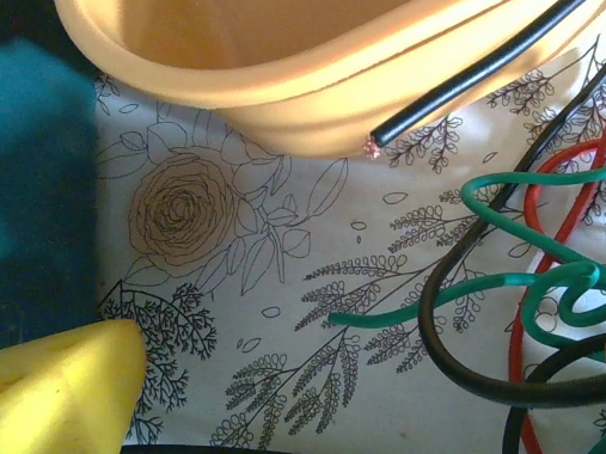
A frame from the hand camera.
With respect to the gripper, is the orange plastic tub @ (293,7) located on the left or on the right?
left
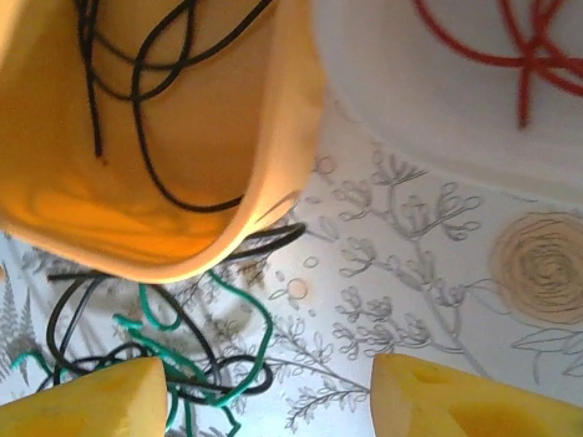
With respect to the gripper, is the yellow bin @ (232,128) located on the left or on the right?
left
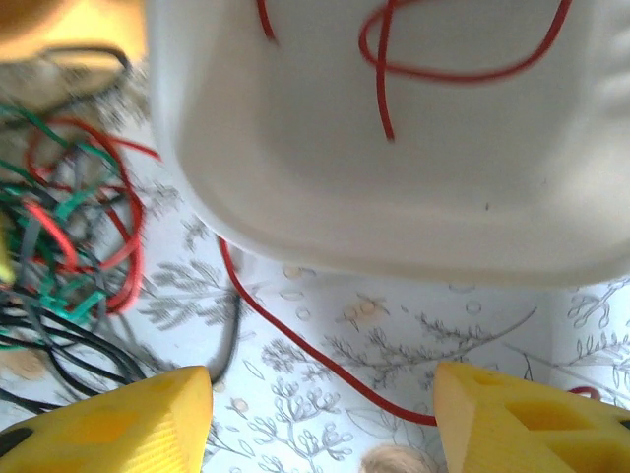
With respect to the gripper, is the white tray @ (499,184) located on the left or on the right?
right
